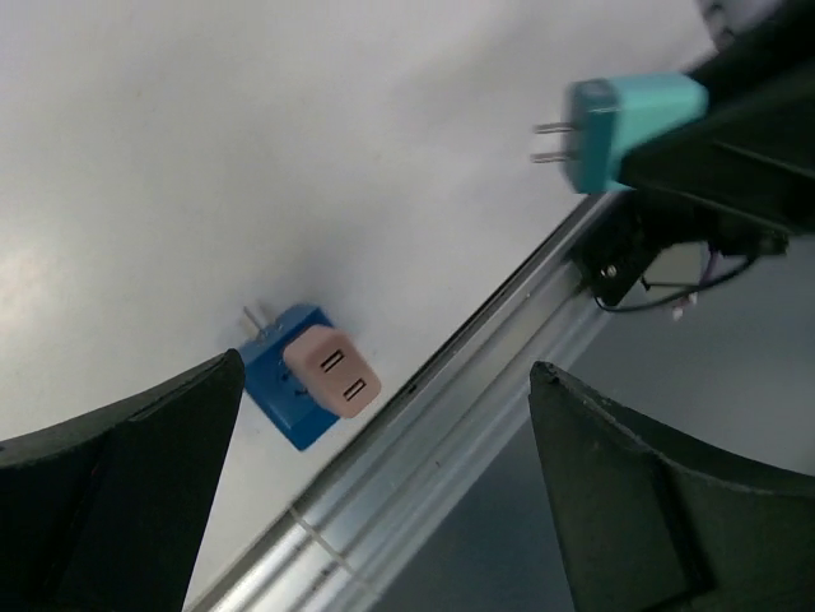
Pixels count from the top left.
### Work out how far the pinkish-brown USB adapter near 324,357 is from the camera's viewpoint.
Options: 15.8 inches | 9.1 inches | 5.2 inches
9.1 inches

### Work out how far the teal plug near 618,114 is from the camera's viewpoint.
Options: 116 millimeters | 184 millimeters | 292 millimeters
184 millimeters

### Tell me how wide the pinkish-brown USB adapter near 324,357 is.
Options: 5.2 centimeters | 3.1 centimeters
3.1 centimeters

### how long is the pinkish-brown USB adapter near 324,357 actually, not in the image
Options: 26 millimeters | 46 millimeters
46 millimeters

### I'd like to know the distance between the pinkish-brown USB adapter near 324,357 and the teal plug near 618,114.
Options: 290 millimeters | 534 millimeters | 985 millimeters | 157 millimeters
157 millimeters

